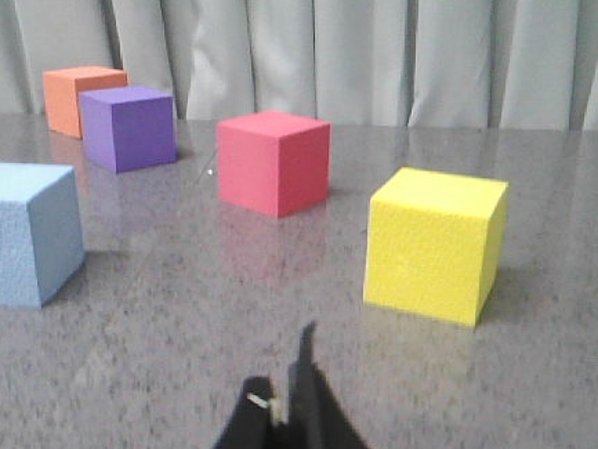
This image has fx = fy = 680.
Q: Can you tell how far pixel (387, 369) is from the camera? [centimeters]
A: roughly 31.2 cm
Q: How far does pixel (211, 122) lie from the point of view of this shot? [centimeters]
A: roughly 76.6 cm
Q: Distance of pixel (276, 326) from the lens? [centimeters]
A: roughly 34.5 cm
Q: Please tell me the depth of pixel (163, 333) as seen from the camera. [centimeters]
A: roughly 33.7 cm
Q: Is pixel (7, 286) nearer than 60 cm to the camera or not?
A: yes
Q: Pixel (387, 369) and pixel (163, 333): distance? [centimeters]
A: roughly 11.1 cm
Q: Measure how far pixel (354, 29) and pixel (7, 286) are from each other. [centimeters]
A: roughly 50.1 cm
